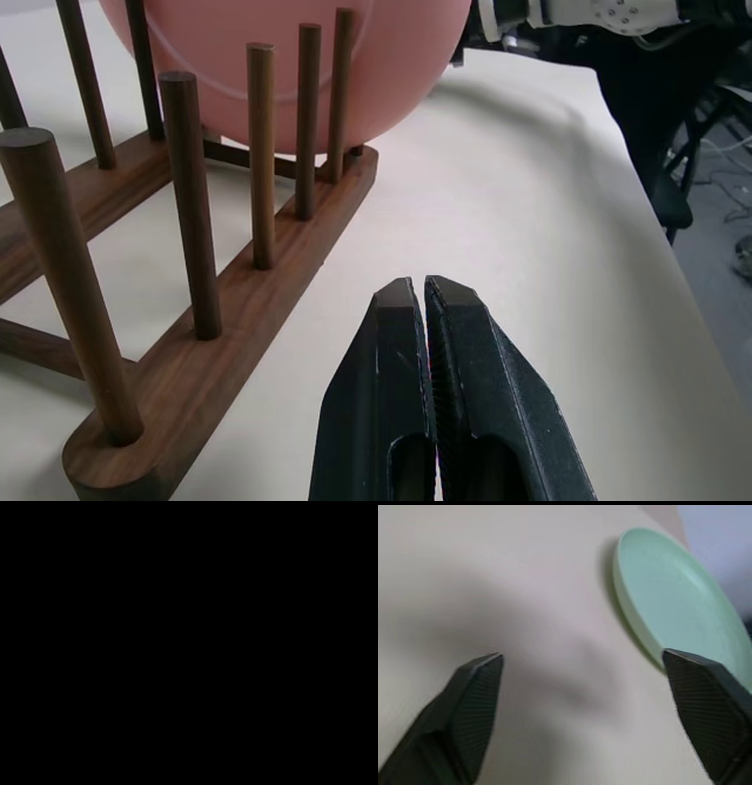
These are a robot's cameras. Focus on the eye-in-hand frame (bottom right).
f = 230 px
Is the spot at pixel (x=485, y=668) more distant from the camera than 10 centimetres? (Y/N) N
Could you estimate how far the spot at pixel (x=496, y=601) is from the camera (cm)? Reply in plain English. In this image, the depth of the spot at pixel (x=496, y=601) is roughly 13.8 centimetres.
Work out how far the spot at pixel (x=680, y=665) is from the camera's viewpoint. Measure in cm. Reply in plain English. The estimated depth of the spot at pixel (x=680, y=665) from the camera is 8.6 centimetres.
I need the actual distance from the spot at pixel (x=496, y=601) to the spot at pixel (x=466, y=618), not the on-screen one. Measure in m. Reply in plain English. The distance of the spot at pixel (x=496, y=601) from the spot at pixel (x=466, y=618) is about 0.023 metres.
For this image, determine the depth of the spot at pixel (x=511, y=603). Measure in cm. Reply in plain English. The z-distance from the camera to the spot at pixel (x=511, y=603) is 14.3 centimetres.
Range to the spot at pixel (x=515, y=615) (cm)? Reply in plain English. The camera sees the spot at pixel (x=515, y=615) at a depth of 13.9 centimetres.
